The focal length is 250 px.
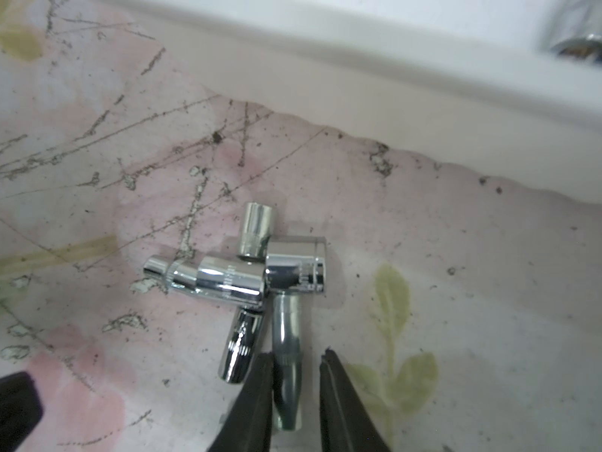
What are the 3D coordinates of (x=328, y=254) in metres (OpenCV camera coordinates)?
(0.011, 0.011, 0.105)

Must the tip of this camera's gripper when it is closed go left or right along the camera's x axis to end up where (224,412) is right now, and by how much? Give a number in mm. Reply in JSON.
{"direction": "left", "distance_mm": 30}

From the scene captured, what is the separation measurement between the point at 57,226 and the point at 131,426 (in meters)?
0.09

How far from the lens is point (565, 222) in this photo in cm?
9.8

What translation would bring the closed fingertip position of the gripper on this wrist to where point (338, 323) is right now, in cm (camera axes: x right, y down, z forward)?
(1.8, -1.2, 0.8)

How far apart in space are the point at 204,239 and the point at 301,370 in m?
0.06

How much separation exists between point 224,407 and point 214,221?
73 millimetres

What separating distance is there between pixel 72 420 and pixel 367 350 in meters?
0.13

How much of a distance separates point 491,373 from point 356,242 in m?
0.07

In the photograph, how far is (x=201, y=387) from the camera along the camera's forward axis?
107 millimetres

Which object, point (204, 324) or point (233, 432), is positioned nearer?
point (233, 432)

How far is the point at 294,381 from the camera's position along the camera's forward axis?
0.10 meters

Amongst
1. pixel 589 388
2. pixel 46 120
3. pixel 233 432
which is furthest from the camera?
pixel 46 120

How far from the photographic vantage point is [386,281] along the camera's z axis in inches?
4.05

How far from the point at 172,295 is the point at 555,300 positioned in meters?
0.15

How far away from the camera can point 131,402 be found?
0.359ft

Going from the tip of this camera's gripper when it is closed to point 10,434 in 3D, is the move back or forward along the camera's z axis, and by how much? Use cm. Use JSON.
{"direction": "back", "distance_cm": 3.2}

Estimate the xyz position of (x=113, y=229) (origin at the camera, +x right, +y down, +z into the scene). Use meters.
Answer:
(-0.087, 0.001, 0.114)

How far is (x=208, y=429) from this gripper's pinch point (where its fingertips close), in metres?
0.05

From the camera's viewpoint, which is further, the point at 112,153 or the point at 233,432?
the point at 112,153

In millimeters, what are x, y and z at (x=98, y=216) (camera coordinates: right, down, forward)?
(-95, -4, 115)

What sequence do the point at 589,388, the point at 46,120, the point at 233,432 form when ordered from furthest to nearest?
the point at 46,120 → the point at 589,388 → the point at 233,432

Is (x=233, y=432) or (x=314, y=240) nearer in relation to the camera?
(x=233, y=432)

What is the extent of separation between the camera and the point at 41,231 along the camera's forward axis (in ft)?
0.39

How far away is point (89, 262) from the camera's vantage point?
11.5 centimetres

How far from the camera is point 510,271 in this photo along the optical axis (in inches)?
3.90

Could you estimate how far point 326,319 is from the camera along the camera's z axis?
0.10m
